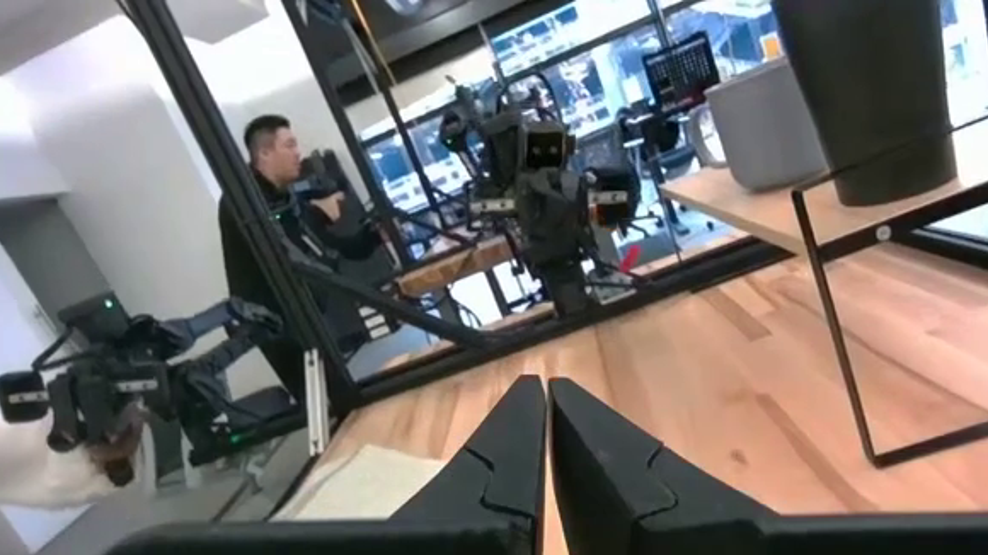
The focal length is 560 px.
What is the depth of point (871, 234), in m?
0.300
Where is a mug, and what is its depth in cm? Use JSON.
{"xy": [763, 121], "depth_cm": 41.8}
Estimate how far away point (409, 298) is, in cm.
185.1
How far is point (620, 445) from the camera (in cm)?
7.6
